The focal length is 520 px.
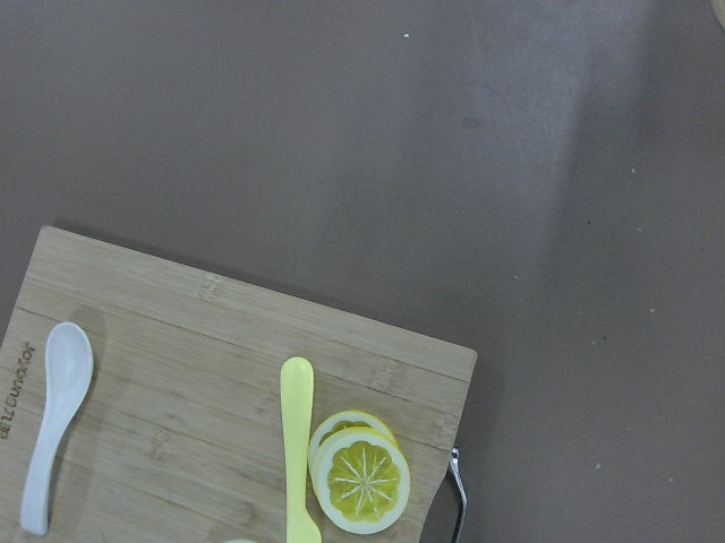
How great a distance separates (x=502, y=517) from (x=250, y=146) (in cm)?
30.7

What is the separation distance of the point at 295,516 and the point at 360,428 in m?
0.069

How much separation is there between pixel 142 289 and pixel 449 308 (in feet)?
0.709

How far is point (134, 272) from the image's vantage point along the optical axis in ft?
1.231

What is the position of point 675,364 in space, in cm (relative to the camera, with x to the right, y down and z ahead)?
(19.5, 5.9, 32.6)

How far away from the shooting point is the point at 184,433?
1.161ft

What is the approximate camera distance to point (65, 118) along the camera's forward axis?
415mm

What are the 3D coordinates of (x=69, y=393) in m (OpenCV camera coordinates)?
(-0.202, 0.085, 0.359)

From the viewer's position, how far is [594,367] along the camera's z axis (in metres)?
0.334

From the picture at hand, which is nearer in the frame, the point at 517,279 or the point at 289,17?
the point at 517,279

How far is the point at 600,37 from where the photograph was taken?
358mm

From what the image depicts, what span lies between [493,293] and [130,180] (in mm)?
282

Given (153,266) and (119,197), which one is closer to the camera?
(153,266)

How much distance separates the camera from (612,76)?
1.161 feet

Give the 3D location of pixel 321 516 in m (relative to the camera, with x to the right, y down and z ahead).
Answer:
(-0.027, 0.155, 0.328)

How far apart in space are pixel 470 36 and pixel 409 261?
0.167 m

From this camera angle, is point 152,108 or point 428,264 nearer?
point 428,264

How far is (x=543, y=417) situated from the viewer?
33.4 centimetres

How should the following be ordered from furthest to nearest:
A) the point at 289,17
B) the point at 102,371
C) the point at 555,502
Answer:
the point at 289,17
the point at 102,371
the point at 555,502

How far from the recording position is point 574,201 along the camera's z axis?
0.348 meters

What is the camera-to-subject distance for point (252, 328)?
0.355m

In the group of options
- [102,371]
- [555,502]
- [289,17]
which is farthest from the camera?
[289,17]

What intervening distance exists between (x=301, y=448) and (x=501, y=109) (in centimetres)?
26.4
